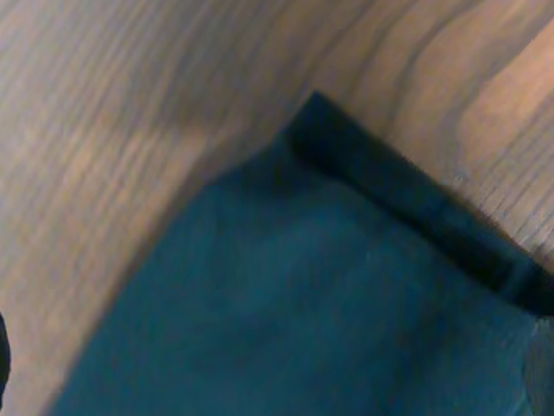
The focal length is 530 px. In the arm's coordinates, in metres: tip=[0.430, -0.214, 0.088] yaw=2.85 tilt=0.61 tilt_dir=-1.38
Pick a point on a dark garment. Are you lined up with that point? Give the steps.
Dark garment: at (320, 322)
Spot straight below the gripper: (353, 290)
Error right in the image ~ -0.011 m
Error up in the image ~ -0.012 m
Image right, in the arm's axes = (cos(yaw), sin(yaw)) = (cos(2.85), sin(2.85)) = (-0.958, 0.287)
Image up, in the arm's axes = (-sin(yaw), cos(yaw)) = (-0.287, -0.958)
Move = error right * image right + error up * image up = -0.011 * (-0.958, 0.287) + (-0.012) * (-0.287, -0.958) = (0.014, 0.008) m
New position = tip + move = (0.430, -0.214) + (0.014, 0.008) = (0.444, -0.206) m
Distance to move = sqrt(0.014**2 + 0.008**2) = 0.016 m
Lined up (within 0.02 m)? 0.016 < 0.02, so yes
